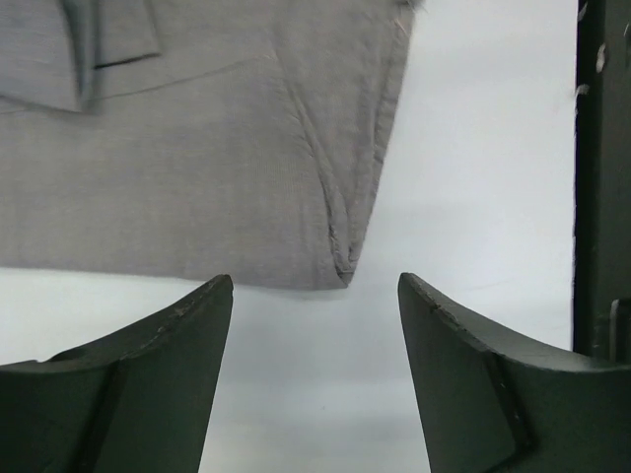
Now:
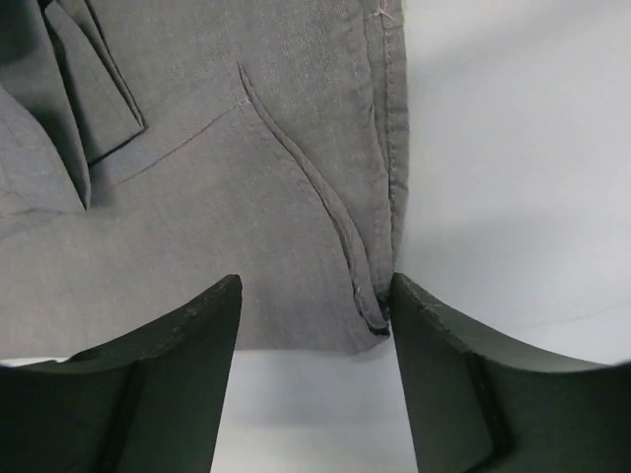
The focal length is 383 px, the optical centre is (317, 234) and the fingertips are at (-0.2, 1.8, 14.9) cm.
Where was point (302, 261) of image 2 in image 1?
[281, 205]
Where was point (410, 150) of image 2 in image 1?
[391, 134]
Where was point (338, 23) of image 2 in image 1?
[365, 20]
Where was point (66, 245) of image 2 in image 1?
[24, 144]
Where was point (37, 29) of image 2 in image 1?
out of view
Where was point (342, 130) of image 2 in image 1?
[342, 104]
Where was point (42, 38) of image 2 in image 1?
out of view
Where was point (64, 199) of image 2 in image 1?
[55, 94]
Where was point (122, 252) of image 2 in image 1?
[95, 164]
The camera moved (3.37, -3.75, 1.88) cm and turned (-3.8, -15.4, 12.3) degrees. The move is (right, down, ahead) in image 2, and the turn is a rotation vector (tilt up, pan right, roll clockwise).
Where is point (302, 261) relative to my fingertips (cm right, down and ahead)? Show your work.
Same point in image 1: (281, 205)
Lens distortion: small
With the camera's turn undone = (281, 205) rotated by (3.8, 15.4, -12.3) degrees = (376, 176)
Shift in y = 176 - 261 = -85 px
Pixels from centre = 176 - 234 = -58 px
Depth = (focal length * move down - pixels from centre * move ahead) / shift = (383 * (-3.75) - (-58) * 1.88) / (-85) = (-1436.25 - (-109.04)) / (-85) = -1327.21 / (-85) = 15.6 cm
Right of the camera = (x - centre x) * depth / focal length = (302 - 317) * 15.6 / 383 = -0.6 cm
Down from the camera = (y - centre y) * depth / focal length = (261 - 234) * 15.6 / 383 = 1.1 cm
From the fingertips = (right, down, depth) - fingertips = (-0.6, 1.1, 15.6) - (-0.2, 1.8, 14.9) = (-0.4, -0.7, 0.7) cm
Between the fingers? maybe
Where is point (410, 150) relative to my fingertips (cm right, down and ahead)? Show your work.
Same point in image 1: (391, 134)
Lens distortion: small
With the camera's turn undone = (391, 134) rotated by (3.8, 15.4, -12.3) degrees = (479, 69)
Shift in y = 69 - 150 = -81 px
Pixels from centre = 69 - 234 = -165 px
Depth = (focal length * move down - pixels from centre * move ahead) / shift = (383 * (-3.75) - (-165) * 1.88) / (-81) = (-1436.25 - (-310.2)) / (-81) = -1126.05 / (-81) = 13.9 cm
Right of the camera = (x - centre x) * depth / focal length = (410 - 317) * 13.9 / 383 = 3.4 cm
Down from the camera = (y - centre y) * depth / focal length = (150 - 234) * 13.9 / 383 = -3.0 cm
From the fingertips = (right, down, depth) - fingertips = (3.4, -3.0, 13.9) - (-0.2, 1.8, 14.9) = (3.6, -4.8, -1.0) cm
Between the fingers? no
